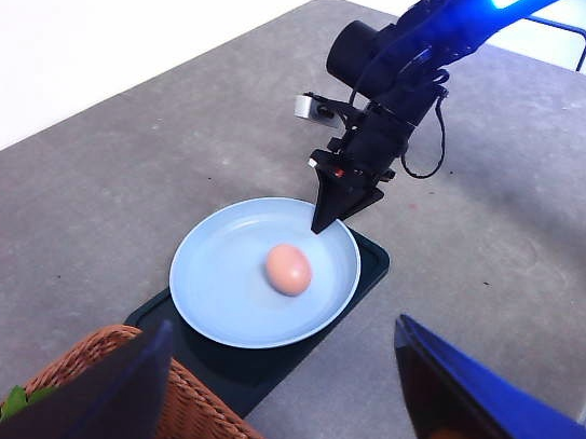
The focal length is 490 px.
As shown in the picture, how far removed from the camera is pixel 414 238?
1.961ft

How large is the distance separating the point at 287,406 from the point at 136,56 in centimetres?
65.8

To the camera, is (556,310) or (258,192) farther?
(258,192)

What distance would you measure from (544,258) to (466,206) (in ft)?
0.364

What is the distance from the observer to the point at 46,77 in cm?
74.6

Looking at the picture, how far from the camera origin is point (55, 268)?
1.890 ft

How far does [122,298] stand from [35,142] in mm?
358

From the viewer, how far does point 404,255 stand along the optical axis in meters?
0.581

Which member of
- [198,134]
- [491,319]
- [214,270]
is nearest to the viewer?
[491,319]

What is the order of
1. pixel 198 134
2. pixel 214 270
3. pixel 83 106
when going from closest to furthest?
1. pixel 214 270
2. pixel 198 134
3. pixel 83 106

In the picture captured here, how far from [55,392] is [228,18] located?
980 mm

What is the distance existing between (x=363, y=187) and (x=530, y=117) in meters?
0.407

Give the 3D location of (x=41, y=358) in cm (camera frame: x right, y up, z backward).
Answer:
(-25.1, -13.9, -49.3)

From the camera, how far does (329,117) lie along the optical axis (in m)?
0.546

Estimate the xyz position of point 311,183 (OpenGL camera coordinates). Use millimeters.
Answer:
(25, 49, -673)

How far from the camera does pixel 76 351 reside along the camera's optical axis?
16.76 inches

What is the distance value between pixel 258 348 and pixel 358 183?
7.90 inches

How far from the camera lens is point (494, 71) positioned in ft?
2.899

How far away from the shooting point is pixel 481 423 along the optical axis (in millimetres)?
81

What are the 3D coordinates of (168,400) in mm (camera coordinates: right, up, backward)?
(-105, -153, -418)

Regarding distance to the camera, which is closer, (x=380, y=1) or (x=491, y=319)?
(x=491, y=319)

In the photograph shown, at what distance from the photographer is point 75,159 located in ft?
2.371

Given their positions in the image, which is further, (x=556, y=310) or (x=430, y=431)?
(x=556, y=310)
